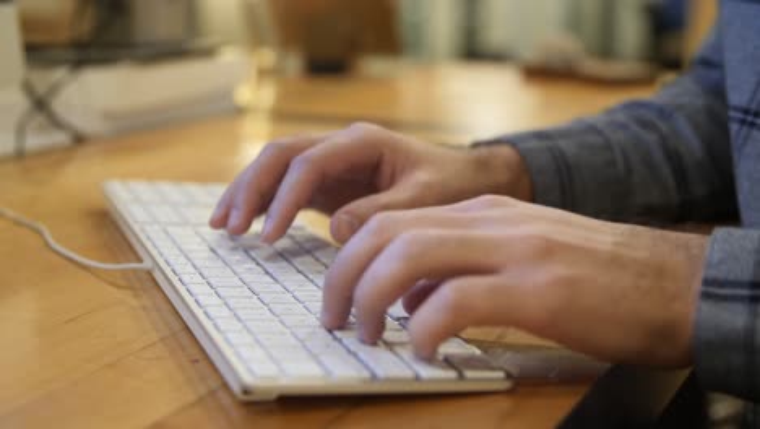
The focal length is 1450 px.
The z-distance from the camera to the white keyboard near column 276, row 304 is 81.9 centimeters.
